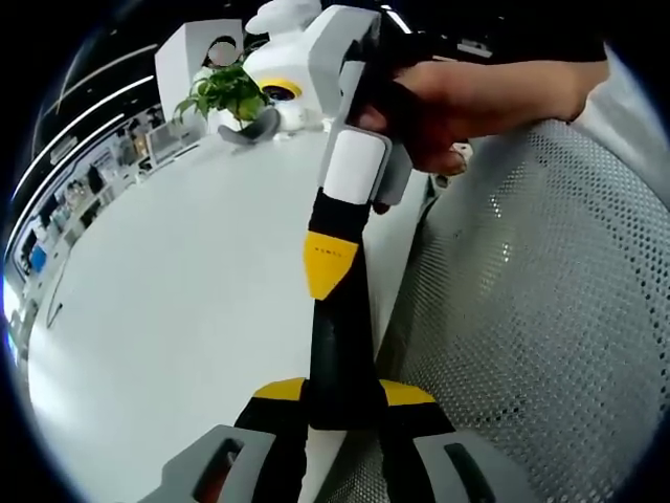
Question: Give the depth of pixel (319, 436) relative to the camera.
Answer: 100 mm

Question: Tell me which of pixel (285, 341) and pixel (433, 119) sits nearer to the lens.
Answer: Pixel (433, 119)

Question: Which would the camera see as farther away: pixel (246, 192) or pixel (287, 388)?
Answer: Pixel (246, 192)

Question: Say the depth of pixel (393, 320).
Answer: 161 mm

Question: Need depth of pixel (313, 242) from the camera.
Answer: 101 mm

Question: How far do you reckon pixel (393, 320) is from pixel (285, 341)?
Answer: 80 mm

